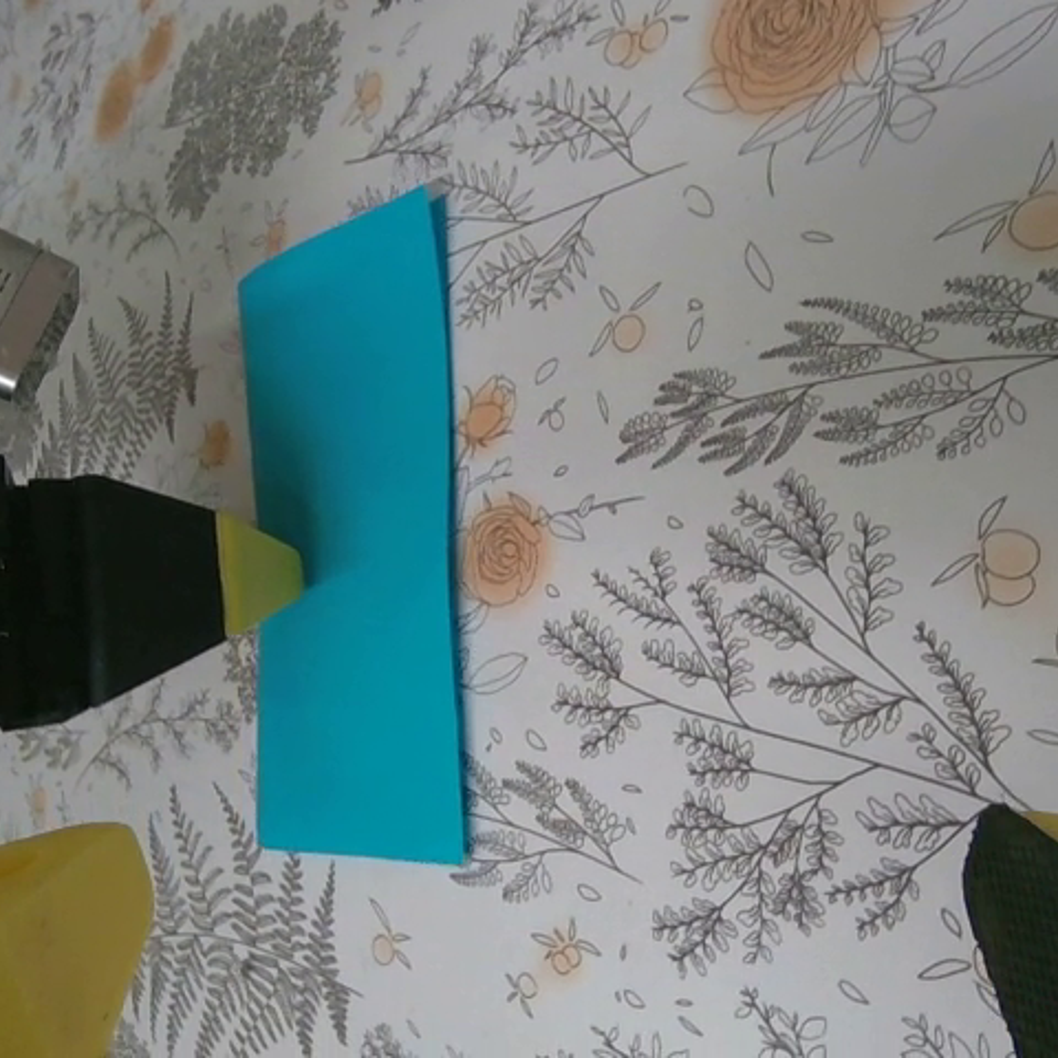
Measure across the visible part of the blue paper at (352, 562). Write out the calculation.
Actual size ~ 19.6 cm
Edges: (341, 228), (363, 854)
Size in pixels = sqrt((363 - 341)**2 + (854 - 228)**2) = 626 px
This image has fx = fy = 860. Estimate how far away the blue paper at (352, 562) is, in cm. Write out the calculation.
Depth = focal length * actual size / size in pixels = 860 * 19.6 / 626 = 26.9 cm
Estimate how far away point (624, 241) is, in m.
0.212
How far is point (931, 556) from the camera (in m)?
0.159
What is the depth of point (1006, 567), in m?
0.151
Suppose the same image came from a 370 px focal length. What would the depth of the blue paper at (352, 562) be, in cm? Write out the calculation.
Depth = focal length * actual size / size in pixels = 370 * 19.6 / 626 = 11.6 cm
